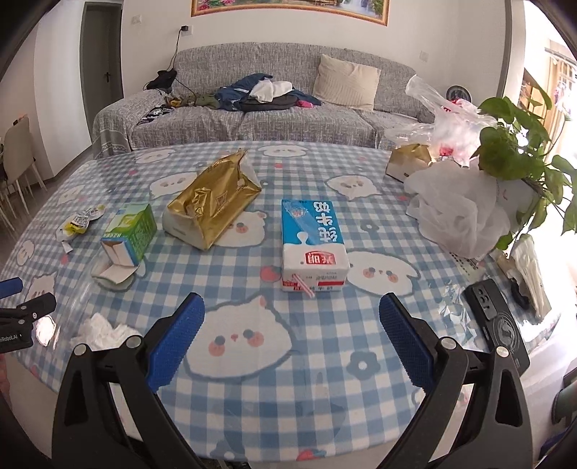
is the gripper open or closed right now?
it's open
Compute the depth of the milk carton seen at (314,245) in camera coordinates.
Approximately 8.9in.
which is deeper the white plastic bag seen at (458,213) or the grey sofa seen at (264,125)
My answer is the grey sofa.
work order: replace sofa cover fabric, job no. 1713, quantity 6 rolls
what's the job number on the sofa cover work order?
the job number is 1713.
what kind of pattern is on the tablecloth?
blue and white checks with cartoon animal faces
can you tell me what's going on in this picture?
a gripper is reaching over a table with a checked cloth, holding a few boxes, plastic bags and a black handset, with a grey sofa and a leafy plant nearby.
